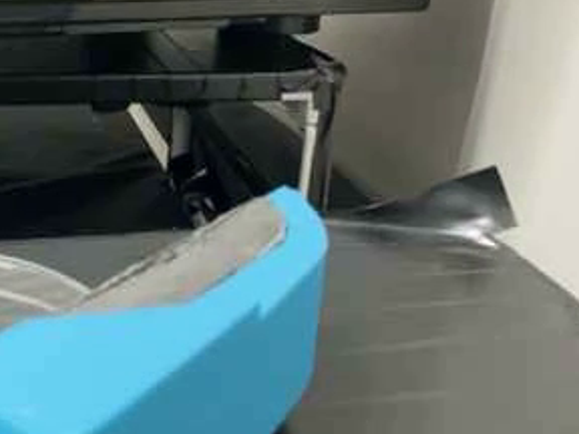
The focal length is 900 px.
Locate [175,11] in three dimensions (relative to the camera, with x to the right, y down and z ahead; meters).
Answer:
(-0.046, -0.085, 0.365)

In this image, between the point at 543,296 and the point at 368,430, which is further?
the point at 543,296

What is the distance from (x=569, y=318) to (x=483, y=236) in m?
0.042

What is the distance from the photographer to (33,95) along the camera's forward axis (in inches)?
14.62

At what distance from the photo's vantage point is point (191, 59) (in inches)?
16.02

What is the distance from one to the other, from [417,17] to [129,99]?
18.0 cm

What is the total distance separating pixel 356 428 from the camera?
164mm

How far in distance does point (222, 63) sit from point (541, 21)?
0.461ft

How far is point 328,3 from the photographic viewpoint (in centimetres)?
40.6

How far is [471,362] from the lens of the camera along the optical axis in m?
0.188

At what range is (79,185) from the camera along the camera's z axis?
67.8 centimetres

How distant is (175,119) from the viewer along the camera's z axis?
67.5 cm

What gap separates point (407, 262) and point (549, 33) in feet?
0.706

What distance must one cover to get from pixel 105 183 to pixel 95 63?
1.006ft

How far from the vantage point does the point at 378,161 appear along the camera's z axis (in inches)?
21.18

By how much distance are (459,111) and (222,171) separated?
0.191 m

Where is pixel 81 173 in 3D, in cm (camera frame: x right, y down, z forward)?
(-16.0, -3.2, 68.9)

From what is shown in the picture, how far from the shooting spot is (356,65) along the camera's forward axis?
0.548 meters

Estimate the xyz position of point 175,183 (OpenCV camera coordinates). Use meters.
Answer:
(-0.085, -0.024, 0.680)
